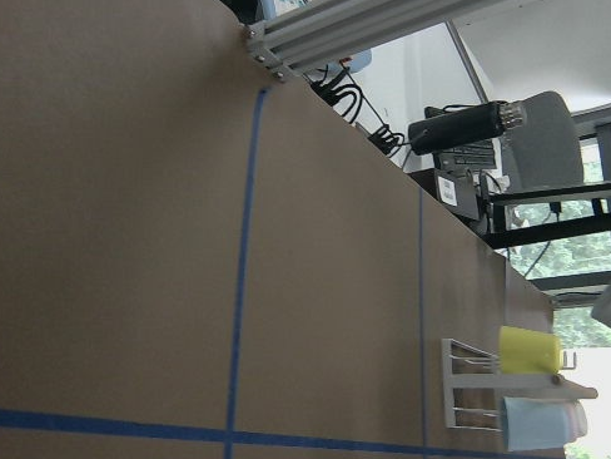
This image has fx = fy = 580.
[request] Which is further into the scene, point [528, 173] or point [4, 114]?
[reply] point [528, 173]
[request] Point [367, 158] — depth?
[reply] about 80.3 cm
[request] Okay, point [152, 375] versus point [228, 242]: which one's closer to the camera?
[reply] point [152, 375]
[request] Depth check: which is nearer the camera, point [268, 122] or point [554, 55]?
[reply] point [268, 122]
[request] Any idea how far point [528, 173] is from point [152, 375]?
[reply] about 201.2 cm
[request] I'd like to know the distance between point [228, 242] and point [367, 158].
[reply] about 32.3 cm
